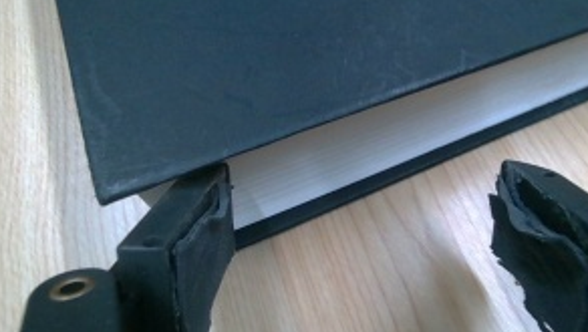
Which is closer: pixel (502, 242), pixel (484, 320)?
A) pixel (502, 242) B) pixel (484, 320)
A) pixel (502, 242)
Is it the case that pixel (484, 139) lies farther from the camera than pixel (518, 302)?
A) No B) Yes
B) Yes
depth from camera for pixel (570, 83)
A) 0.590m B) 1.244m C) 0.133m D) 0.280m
C) 0.133m
